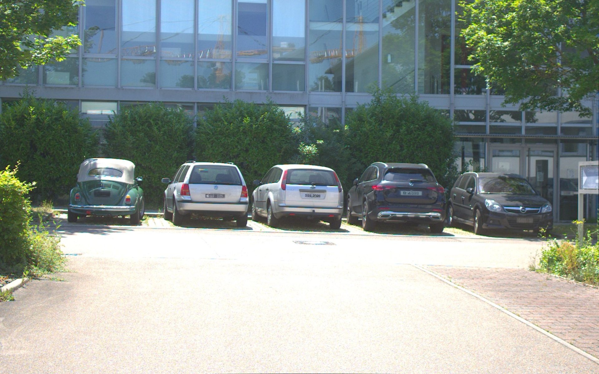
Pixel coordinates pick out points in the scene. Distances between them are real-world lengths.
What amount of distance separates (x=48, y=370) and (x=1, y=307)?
3.18 metres

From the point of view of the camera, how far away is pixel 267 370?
792 centimetres

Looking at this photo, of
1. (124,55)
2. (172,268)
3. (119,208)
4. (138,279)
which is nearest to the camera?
(138,279)

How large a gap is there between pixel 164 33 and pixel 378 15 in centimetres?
760

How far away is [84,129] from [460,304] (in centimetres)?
1940

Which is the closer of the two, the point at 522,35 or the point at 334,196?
the point at 334,196

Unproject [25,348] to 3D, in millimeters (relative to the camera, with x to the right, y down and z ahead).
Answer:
(-2231, 1346, 8772)

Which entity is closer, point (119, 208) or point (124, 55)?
point (119, 208)

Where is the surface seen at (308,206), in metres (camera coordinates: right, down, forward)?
(0.26, 0.53, 24.56)

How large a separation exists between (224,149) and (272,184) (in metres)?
3.46

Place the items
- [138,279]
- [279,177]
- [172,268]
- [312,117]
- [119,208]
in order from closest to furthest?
[138,279] < [172,268] < [119,208] < [279,177] < [312,117]

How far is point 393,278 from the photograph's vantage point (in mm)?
14561

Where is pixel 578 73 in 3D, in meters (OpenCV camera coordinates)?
(7.60, -2.97, 28.95)

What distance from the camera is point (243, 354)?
8630 millimetres

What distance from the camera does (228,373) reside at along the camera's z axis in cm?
774

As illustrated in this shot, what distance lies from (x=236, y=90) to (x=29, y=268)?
2120 cm

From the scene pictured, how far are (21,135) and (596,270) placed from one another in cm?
1862

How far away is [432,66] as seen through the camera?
119 feet

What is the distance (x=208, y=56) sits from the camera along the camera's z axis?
34075mm

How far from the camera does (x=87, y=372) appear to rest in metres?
7.82

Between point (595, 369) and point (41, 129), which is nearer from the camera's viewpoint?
point (595, 369)

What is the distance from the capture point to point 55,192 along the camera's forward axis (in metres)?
29.3

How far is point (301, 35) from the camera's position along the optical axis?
1365 inches
